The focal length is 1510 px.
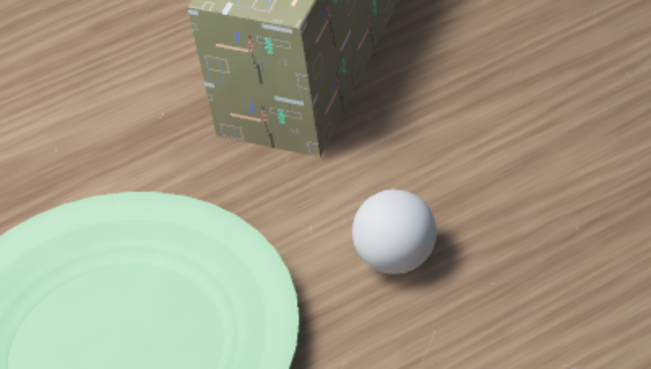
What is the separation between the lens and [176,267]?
2.590 feet

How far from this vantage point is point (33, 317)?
779mm

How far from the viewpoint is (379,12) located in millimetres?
885

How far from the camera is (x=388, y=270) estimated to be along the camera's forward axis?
0.761m

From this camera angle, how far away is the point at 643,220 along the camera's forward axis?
0.785 metres

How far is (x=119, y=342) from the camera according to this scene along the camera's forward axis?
76.3cm

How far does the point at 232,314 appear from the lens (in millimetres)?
763

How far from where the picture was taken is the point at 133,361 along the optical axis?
75.4cm
